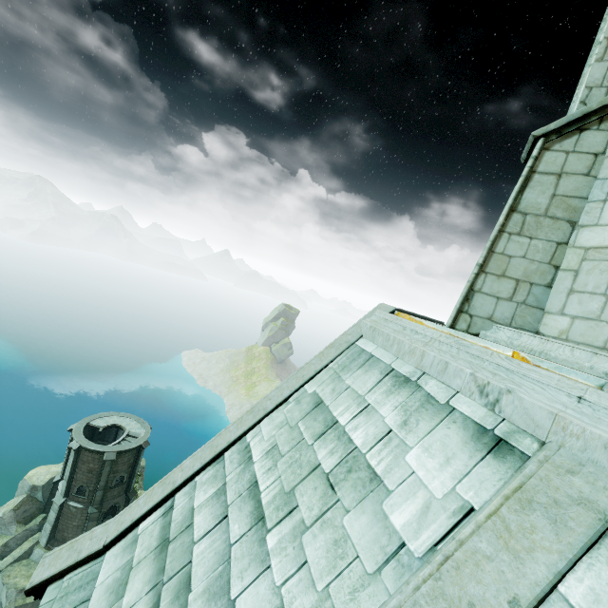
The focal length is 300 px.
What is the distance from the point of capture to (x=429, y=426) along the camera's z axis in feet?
11.2

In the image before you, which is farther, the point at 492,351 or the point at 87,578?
the point at 87,578

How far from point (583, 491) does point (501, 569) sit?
827 millimetres

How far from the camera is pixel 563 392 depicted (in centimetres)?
277

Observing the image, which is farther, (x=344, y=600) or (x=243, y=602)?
(x=243, y=602)

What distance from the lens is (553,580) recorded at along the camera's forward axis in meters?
1.96

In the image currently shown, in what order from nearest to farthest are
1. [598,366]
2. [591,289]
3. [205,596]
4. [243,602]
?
[243,602] < [205,596] < [598,366] < [591,289]

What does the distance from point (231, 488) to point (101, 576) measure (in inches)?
97.6

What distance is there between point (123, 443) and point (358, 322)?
33.6 meters

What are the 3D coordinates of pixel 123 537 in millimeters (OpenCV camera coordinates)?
(-3021, 3893, 5074)

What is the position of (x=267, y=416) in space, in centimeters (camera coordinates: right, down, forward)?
(-66, 202, 546)

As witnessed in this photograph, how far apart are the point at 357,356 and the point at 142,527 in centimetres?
456

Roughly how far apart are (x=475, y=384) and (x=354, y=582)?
7.35ft

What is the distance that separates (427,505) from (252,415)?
3581mm

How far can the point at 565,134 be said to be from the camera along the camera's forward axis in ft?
16.0

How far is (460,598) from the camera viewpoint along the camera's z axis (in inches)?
84.0

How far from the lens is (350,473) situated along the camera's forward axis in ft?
11.6

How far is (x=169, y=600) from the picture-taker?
3568 millimetres

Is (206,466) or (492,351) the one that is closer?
(492,351)

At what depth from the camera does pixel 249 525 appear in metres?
3.77

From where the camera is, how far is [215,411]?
74.3 metres

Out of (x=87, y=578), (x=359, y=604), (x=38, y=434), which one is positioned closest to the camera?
(x=359, y=604)

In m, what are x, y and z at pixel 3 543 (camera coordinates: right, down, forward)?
(-27.08, 21.60, 27.38)
